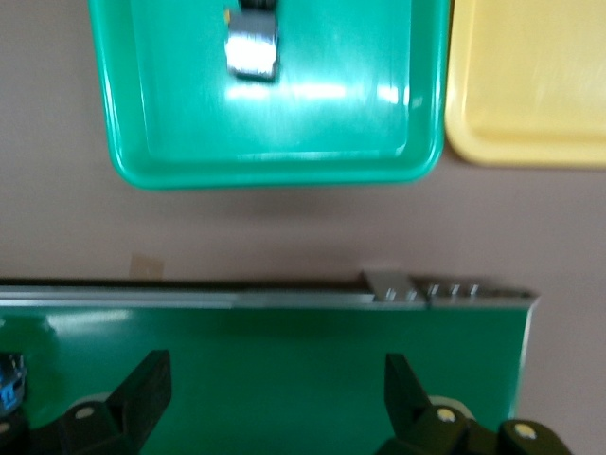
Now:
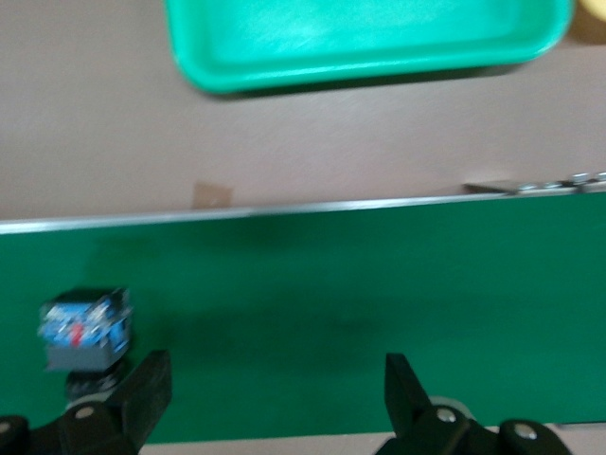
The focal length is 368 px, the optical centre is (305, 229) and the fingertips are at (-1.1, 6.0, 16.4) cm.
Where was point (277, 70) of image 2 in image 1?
[201, 177]
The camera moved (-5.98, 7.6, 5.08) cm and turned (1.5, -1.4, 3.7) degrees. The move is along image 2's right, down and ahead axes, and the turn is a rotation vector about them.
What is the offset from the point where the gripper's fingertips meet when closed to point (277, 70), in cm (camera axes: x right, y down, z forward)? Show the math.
Same point in image 1: (201, 177)
Lens distortion: small
With the camera's turn undone = (201, 177) rotated by (-1.5, 1.4, -3.7) degrees = (208, 194)
Disparity in y = 194 - 70 = 124 px
Pixels from centre = 194 - 229 = -35 px
Depth = (focal length * move down - pixels from centre * move ahead) / disparity = (368 * 7.6 - (-35) * 5.08) / 124 = (2796.8 - (-177.8)) / 124 = 2974.6 / 124 = 24.0 cm
Right of the camera = (x - centre x) * depth / focal length = (277 - 305) * 24.0 / 368 = -1.8 cm
Down from the camera = (y - centre y) * depth / focal length = (70 - 229) * 24.0 / 368 = -10.4 cm
Offset = (right, down, depth) - fingertips = (-1.8, -10.4, 24.0) - (-1.1, 6.0, 16.4) = (-0.7, -16.4, 7.6) cm
Would the fingertips close on that exact spot? no
